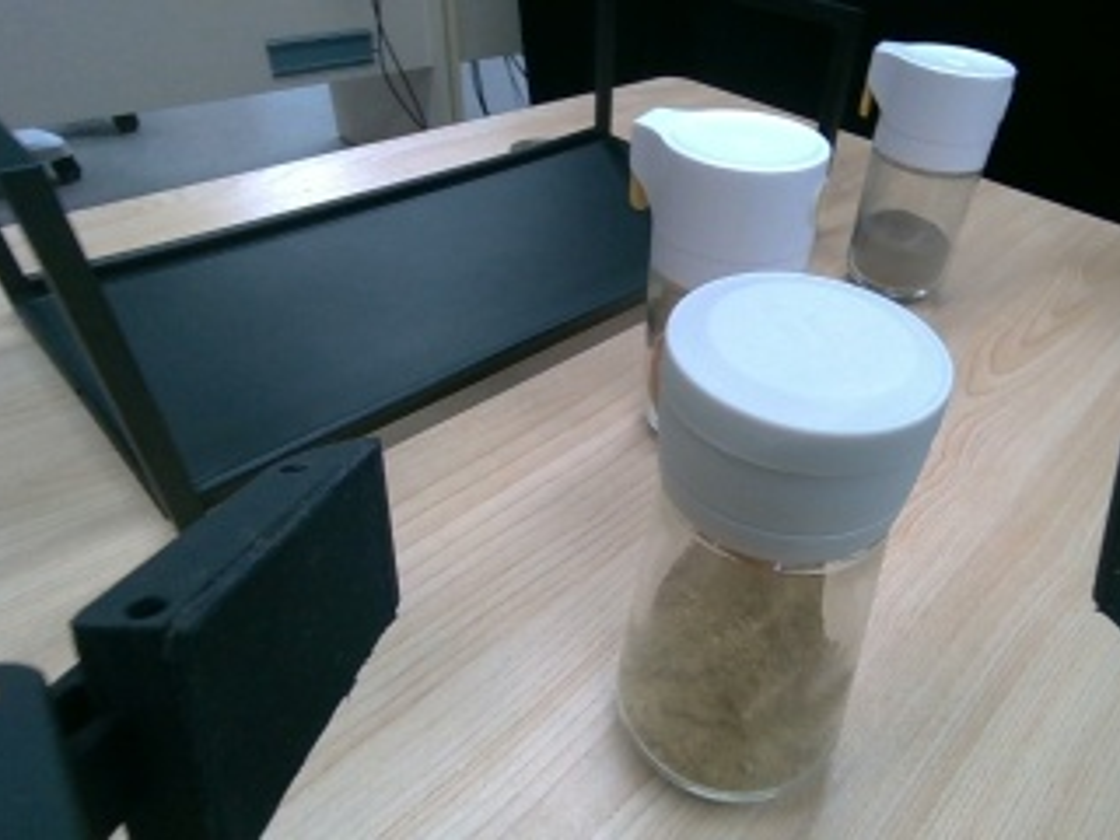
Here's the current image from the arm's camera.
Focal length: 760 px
(1) How wide is the round white flip-top lid at column 806, row 372 where the fingers would close on it in centimeters?
Solution: 5.8
(2) Tell me the distance from the viewpoint to the round white flip-top lid at column 806, row 372. Report lengths in centimeters.
Solution: 15.8
